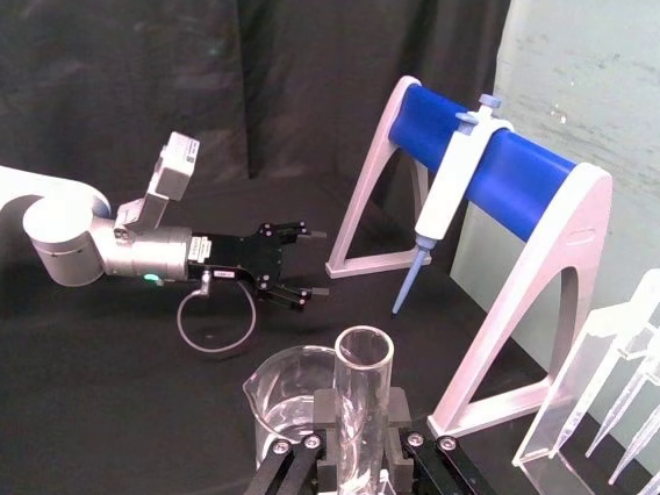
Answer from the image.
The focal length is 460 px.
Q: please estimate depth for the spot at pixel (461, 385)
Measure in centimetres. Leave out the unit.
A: 41.5
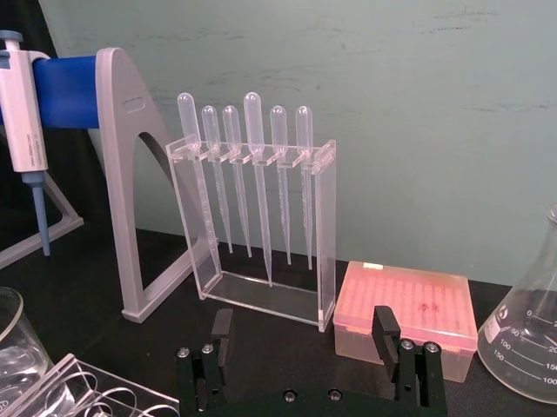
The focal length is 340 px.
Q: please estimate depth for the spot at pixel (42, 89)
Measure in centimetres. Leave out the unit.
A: 35.5
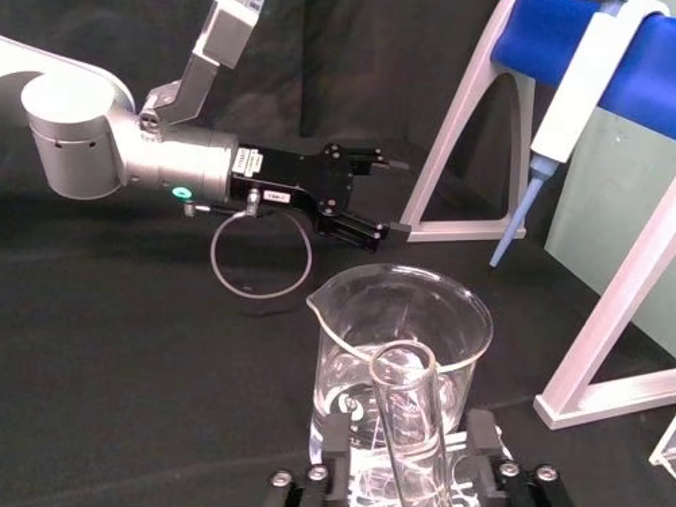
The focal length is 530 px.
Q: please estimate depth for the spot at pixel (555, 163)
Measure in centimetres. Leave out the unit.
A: 39.0
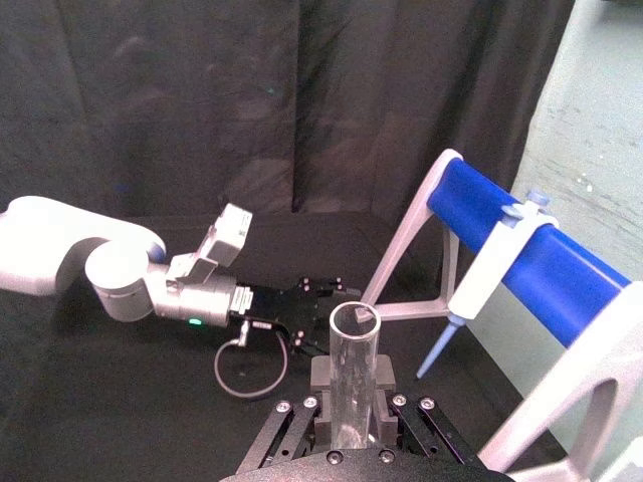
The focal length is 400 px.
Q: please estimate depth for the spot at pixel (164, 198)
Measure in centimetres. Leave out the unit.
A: 80.1
